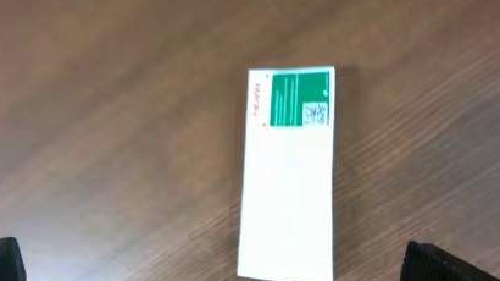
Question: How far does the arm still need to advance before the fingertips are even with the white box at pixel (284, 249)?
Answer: about 9.3 centimetres

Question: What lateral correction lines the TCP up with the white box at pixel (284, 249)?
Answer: right by 3.3 centimetres

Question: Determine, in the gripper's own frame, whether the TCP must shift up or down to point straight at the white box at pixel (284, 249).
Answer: down

